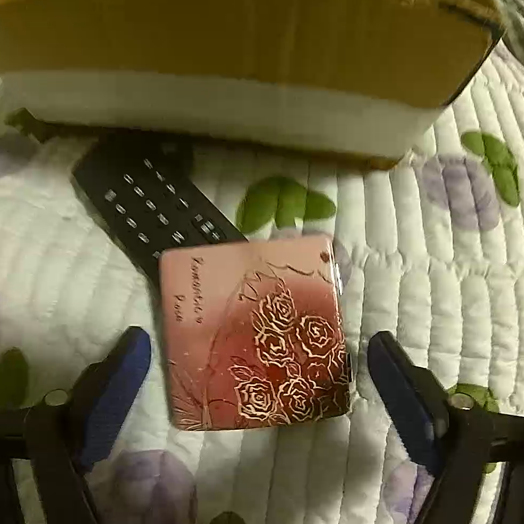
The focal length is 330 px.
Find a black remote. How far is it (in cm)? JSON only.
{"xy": [140, 192], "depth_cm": 13.7}
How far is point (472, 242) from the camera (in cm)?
13.0
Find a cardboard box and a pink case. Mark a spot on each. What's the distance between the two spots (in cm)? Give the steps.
Cardboard box: pixel (164, 7), depth ≈ 7.8 cm
Pink case: pixel (255, 351), depth ≈ 11.3 cm
Difference in the image plane ≈ 11.4 cm
Depth difference = 11.3 − 7.8 = 3.5 cm
Straight-line distance = √(difference in the image plane² + depth difference²) = √(11.4² + 3.5²) = 11.9 cm
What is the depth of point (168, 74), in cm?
10.9
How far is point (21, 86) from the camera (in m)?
0.117
